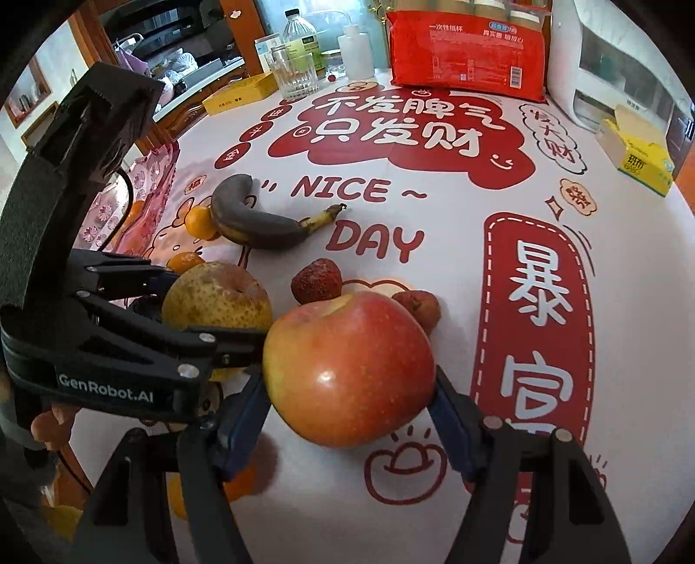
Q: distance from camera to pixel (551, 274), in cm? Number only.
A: 15.4
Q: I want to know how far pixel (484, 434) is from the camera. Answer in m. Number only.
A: 0.067
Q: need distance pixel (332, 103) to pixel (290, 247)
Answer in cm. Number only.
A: 30.7
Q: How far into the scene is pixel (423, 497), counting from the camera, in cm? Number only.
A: 11.0
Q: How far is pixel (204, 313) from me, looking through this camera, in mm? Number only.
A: 112
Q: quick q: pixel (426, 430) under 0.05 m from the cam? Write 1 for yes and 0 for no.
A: 0
